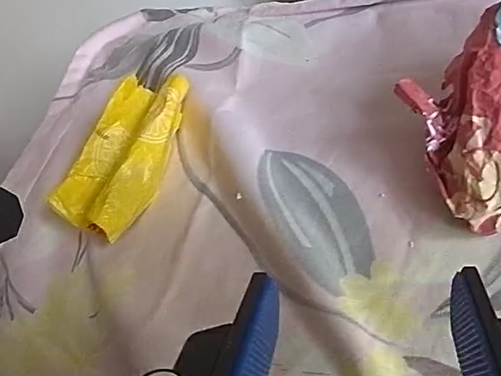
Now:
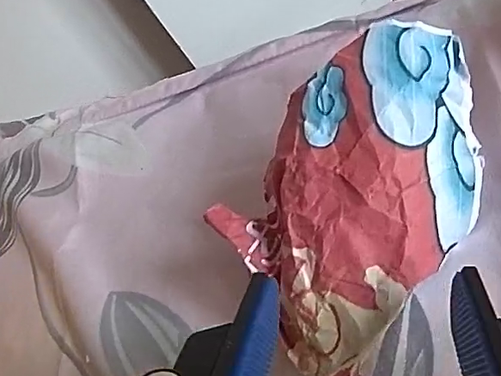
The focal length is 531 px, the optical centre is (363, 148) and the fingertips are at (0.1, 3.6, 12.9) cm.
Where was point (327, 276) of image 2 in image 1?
[497, 139]
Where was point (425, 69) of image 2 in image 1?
out of view
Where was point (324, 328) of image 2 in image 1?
[486, 179]
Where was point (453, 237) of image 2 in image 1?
out of view
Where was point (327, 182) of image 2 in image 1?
out of view
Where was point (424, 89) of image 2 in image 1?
out of view
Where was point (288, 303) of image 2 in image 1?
[458, 161]
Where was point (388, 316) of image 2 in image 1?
out of view
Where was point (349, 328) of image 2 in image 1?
out of view
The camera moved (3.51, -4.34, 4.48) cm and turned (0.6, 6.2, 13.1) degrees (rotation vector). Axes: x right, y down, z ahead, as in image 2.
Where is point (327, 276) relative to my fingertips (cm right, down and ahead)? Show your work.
Same point in image 1: (497, 139)
Lens distortion: small
With the camera's turn undone = (497, 139) rotated by (-0.6, -6.2, -13.1) degrees = (433, 122)
Shift in y = 122 − 276 = -154 px
Pixels from centre = 122 − 148 = -26 px
Depth = (focal length × move down − pixels from centre × move ahead) / shift = (531 × (-4.34) − (-26) × 4.48) / (-154) = (-2304.54 − (-116.48)) / (-154) = -2188.06 / (-154) = 14.2 cm
Right of the camera = (x − centre x) × depth / focal length = (327 − 363) × 14.2 / 531 = -1.0 cm
Down from the camera = (y − centre y) × depth / focal length = (276 − 148) × 14.2 / 531 = 3.4 cm
Offset = (right, down, depth) − fingertips = (-1.0, 3.4, 14.2) − (0.1, 3.6, 12.9) = (-1.1, -0.2, 1.3) cm
If I closed now, would that point be between the fingertips? maybe
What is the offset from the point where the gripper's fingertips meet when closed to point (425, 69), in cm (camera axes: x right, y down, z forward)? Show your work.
Same point in image 1: out of view, so can't triangulate
Estimated depth ≈ 15.1 cm
Right of the camera = (x − centre x) × depth / focal length = (425 − 363) × 15.1 / 531 = 1.8 cm
Down from the camera = (y − centre y) × depth / focal length = (69 − 148) × 15.1 / 531 = -2.2 cm
Offset = (right, down, depth) − fingertips = (1.8, -2.2, 15.1) − (0.1, 3.6, 12.9) = (1.7, -5.8, 2.2) cm
If I closed now, would that point be between the fingertips? no
